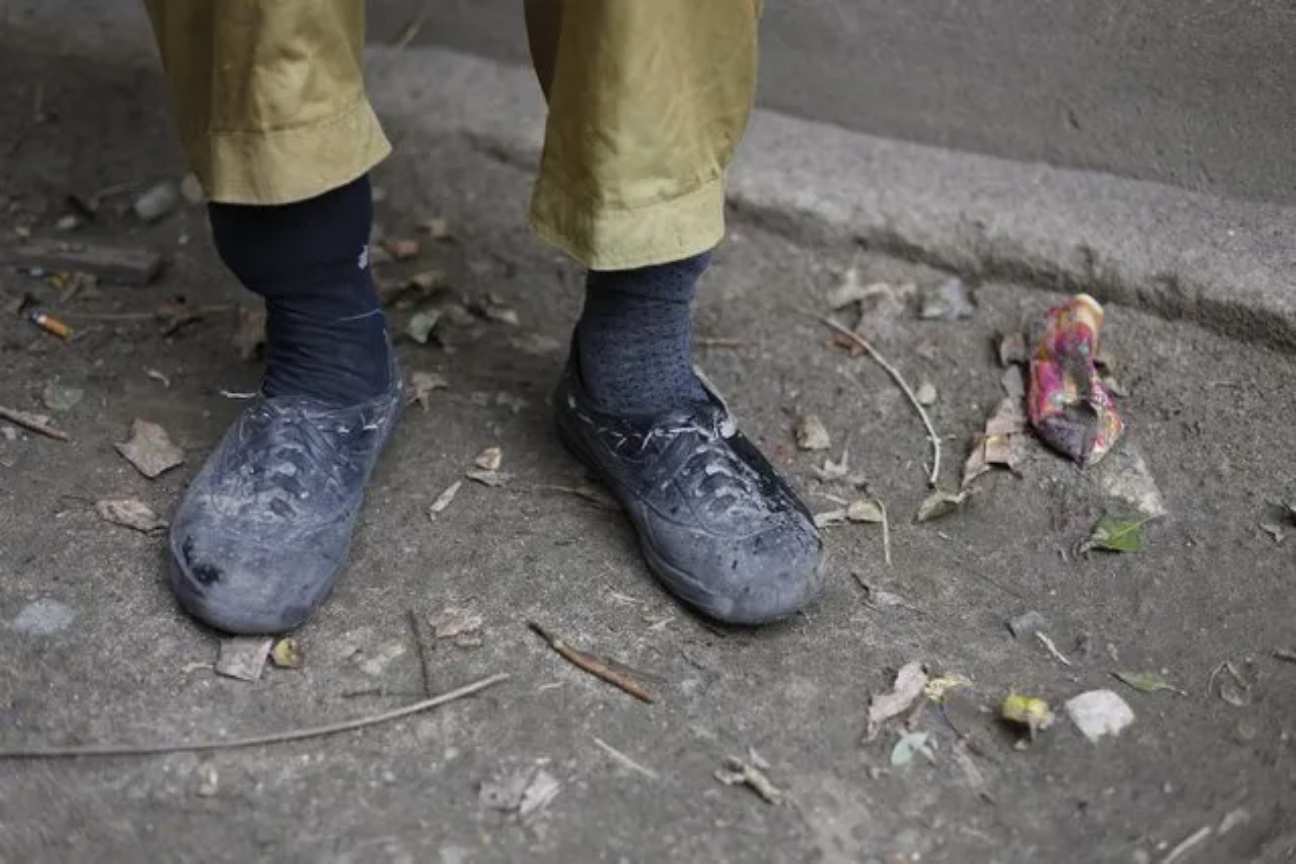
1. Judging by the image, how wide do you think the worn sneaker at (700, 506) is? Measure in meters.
0.097
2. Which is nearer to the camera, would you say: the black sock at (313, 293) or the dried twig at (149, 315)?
black sock
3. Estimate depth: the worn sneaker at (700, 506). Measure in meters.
1.429
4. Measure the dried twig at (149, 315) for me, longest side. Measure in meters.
0.124
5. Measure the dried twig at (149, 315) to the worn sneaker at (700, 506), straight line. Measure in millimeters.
485
